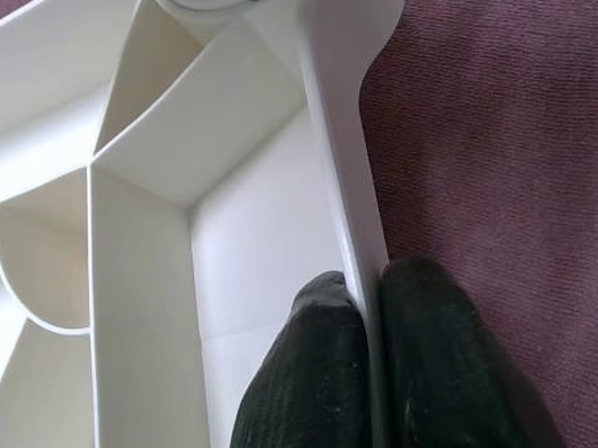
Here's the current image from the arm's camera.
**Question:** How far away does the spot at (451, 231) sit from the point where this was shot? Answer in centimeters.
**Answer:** 14.0 centimeters

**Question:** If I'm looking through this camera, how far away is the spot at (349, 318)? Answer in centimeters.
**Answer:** 7.3 centimeters

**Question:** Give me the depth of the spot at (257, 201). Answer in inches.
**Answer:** 6.1 inches

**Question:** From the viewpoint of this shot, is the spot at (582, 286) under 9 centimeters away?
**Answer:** nope

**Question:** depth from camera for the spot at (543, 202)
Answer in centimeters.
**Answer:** 13.2 centimeters

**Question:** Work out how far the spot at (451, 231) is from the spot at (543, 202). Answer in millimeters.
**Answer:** 24 millimeters

